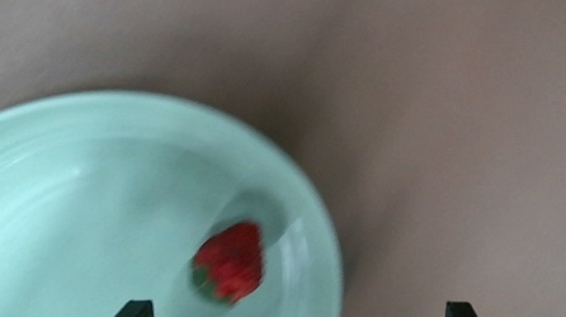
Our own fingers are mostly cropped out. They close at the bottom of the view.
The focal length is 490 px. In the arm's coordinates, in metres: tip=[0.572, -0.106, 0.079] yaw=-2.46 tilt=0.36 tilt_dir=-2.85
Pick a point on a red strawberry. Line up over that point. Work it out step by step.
Red strawberry: at (229, 265)
Going straight down, the gripper lands at: (258, 225)
Error right in the image ≈ -0.017 m
Error up in the image ≈ -0.010 m
Image right, in the arm's axes = (cos(yaw), sin(yaw)) = (cos(-2.46), sin(-2.46)) = (-0.777, -0.630)
Image up, in the arm's axes = (-sin(yaw), cos(yaw)) = (0.630, -0.777)
Move = error right × image right + error up × image up = -0.017 × (-0.777, -0.630) + (-0.010) × (0.630, -0.777) = (0.007, 0.018) m
Target = tip + move = (0.572, -0.106) + (0.007, 0.018) = (0.579, -0.088) m
Distance to move = √(0.007² + 0.018²) = 0.019 m
Lined up before the move (within 0.02 m)? 0.019 < 0.02, so yes
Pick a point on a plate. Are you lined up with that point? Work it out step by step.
Plate: at (70, 206)
Going straight down, the gripper lands at: (258, 225)
Error right in the image ≈ -0.080 m
Error up in the image ≈ 0.019 m
Image right, in the arm's axes = (cos(yaw), sin(yaw)) = (cos(-2.46), sin(-2.46)) = (-0.777, -0.630)
Image up, in the arm's axes = (-sin(yaw), cos(yaw)) = (0.630, -0.777)
Move = error right × image right + error up × image up = -0.080 × (-0.777, -0.630) + 0.019 × (0.630, -0.777) = (0.074, 0.036) m
Target = tip + move = (0.572, -0.106) + (0.074, 0.036) = (0.646, -0.070) m
Distance to move = √(0.074² + 0.036²) = 0.082 m
Lined up (within 0.02 m)? 0.082 ≥ 0.02, so no
